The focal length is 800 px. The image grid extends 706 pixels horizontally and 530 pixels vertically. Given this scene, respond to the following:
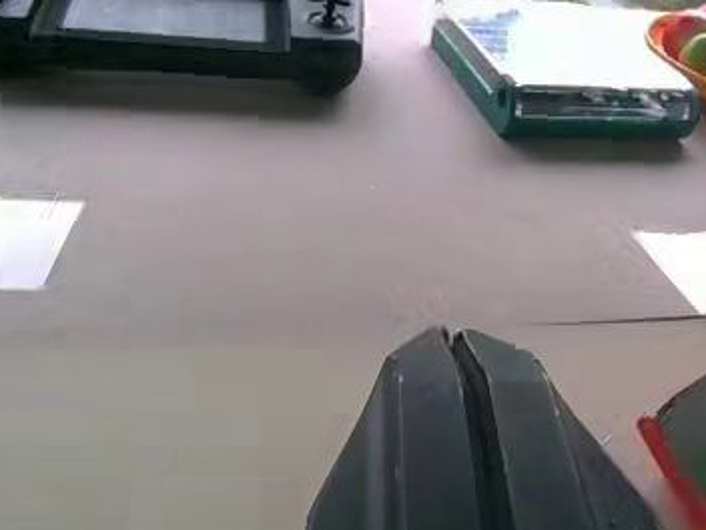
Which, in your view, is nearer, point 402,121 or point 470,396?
point 470,396

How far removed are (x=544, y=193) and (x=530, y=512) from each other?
0.343m

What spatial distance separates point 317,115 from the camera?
1.467 ft

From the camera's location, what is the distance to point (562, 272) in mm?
328

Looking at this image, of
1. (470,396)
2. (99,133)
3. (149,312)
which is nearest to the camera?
(470,396)

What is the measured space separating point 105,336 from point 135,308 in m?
0.018

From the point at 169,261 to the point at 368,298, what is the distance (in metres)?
0.077

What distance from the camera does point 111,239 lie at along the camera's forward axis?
0.316 metres

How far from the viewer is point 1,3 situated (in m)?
0.436

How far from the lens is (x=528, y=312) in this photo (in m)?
0.302

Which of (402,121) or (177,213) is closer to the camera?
(177,213)

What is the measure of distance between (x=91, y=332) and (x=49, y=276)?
0.039 m

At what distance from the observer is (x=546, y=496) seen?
6.4 cm

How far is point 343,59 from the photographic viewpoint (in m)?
0.458

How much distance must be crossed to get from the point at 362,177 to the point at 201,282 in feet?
0.385

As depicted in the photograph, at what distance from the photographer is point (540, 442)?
0.070m

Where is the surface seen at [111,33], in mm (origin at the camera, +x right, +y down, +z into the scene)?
(-131, -126, 446)

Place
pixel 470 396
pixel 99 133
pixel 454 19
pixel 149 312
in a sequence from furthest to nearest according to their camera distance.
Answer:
pixel 454 19
pixel 99 133
pixel 149 312
pixel 470 396

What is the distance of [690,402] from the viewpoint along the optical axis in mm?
219

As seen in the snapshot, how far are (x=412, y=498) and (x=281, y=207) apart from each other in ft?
0.959

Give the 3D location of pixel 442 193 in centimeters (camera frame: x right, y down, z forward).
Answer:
(4.3, -3.3, 37.9)

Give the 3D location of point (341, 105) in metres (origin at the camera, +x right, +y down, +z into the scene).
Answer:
(-0.006, -0.091, 0.466)

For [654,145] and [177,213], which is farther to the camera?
[654,145]
